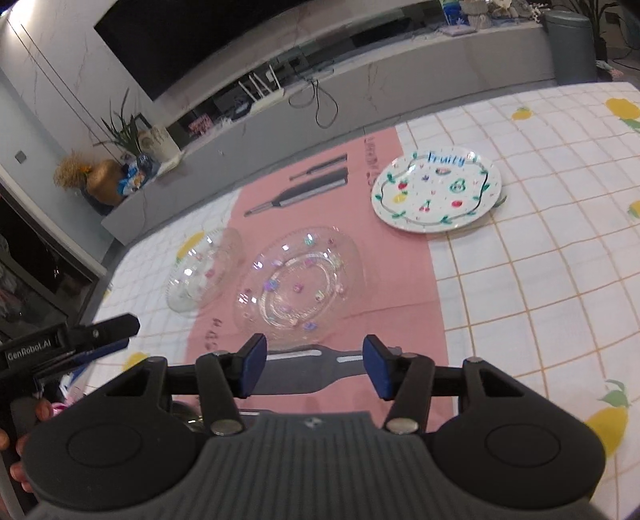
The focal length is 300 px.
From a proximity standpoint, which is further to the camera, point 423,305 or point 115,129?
point 115,129

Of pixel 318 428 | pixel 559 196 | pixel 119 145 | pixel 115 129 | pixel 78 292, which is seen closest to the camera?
pixel 318 428

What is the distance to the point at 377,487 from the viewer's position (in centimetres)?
4.0

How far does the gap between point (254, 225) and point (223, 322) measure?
0.16 metres

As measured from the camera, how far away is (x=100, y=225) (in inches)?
80.60

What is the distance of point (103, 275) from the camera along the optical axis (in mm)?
2034

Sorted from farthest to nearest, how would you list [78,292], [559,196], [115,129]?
1. [78,292]
2. [115,129]
3. [559,196]

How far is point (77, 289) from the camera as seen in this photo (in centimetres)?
215.5

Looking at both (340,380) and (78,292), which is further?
(78,292)

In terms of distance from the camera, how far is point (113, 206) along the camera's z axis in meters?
1.88

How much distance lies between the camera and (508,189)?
0.26 m

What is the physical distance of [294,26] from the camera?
1.14 meters

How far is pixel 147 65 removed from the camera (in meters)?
1.17

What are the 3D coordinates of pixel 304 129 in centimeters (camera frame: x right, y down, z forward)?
(-5.8, -68.4, 135.4)

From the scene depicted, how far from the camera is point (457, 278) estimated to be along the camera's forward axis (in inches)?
9.20

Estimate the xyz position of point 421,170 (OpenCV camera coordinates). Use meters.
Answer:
(0.126, -0.118, 0.329)

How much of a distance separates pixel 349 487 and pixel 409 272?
0.779 ft

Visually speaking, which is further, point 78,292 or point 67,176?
point 78,292

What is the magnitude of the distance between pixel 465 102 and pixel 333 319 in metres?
1.34

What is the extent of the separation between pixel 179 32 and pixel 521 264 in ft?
5.62

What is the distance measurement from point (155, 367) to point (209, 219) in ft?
1.61

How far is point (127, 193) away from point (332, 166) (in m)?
1.92

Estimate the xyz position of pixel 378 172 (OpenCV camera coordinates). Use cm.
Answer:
(8.0, -12.7, 36.9)
